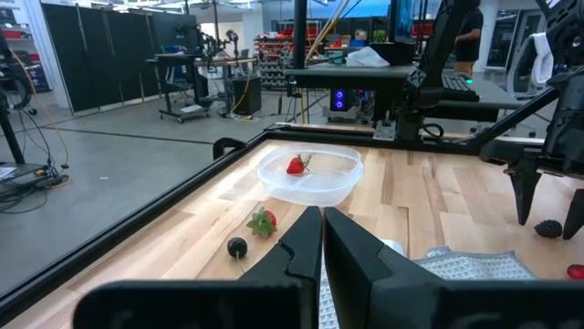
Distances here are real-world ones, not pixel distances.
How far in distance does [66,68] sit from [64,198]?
2633mm

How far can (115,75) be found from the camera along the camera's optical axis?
14.102 feet

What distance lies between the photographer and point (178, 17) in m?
4.317

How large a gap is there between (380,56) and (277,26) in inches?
153.35

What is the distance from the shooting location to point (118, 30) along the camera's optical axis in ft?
13.729

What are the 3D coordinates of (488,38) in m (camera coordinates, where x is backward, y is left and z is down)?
(-4.102, -2.723, -1.801)

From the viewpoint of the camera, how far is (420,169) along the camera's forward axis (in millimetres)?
596

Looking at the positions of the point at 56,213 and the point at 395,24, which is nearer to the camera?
the point at 395,24

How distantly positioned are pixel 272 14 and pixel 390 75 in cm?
423.2

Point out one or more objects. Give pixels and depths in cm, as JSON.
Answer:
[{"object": "strawberry", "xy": [296, 165], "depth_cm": 56.8}]

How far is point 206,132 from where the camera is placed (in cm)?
346.3

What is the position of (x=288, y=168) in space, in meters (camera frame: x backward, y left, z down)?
(-0.575, 0.011, 0.002)

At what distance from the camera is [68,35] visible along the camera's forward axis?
146.62 inches

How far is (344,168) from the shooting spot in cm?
58.5

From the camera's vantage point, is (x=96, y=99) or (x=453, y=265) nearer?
(x=453, y=265)

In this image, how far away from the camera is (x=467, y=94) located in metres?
0.899

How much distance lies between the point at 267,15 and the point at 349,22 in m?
1.262

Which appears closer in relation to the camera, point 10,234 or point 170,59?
point 10,234
